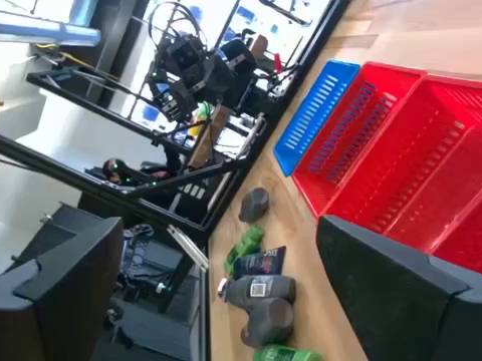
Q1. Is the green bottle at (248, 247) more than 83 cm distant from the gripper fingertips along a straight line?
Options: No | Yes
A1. No

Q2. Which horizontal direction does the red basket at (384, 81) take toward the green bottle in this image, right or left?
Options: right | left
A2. left

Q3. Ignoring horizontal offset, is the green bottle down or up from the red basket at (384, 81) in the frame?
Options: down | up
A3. down

